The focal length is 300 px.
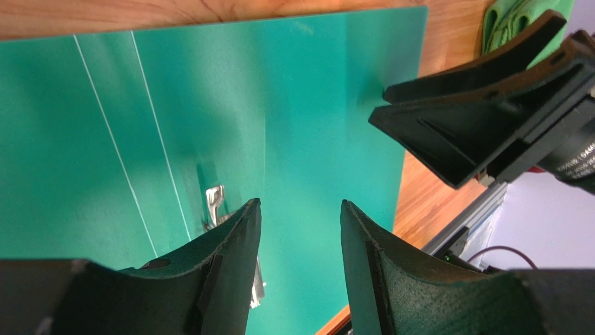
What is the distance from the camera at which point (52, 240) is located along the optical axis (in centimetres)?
13.8

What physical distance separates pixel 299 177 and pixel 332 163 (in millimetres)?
36

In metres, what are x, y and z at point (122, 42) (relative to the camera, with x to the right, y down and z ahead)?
(-0.077, -0.055, 0.128)

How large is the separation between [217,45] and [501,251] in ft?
2.708

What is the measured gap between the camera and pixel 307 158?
0.748 ft

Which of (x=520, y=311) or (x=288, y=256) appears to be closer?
(x=520, y=311)

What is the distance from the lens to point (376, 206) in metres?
0.327

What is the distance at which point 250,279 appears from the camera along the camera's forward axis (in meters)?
0.120

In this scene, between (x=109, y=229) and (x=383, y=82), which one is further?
(x=383, y=82)

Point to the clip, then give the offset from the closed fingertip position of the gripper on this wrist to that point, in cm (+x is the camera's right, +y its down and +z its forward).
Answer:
(215, 199), offset (-5.2, -0.1, 3.6)

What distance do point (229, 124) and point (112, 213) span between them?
7.6 cm

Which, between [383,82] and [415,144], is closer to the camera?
[415,144]

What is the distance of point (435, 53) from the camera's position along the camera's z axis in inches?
11.46

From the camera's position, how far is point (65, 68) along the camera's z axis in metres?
0.118

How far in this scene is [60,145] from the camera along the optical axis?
0.415 feet

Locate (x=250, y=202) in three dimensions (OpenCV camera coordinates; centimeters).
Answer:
(-2.4, 1.5, 14.3)

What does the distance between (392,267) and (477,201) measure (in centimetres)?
62.2

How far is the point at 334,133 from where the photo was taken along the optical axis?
239 mm
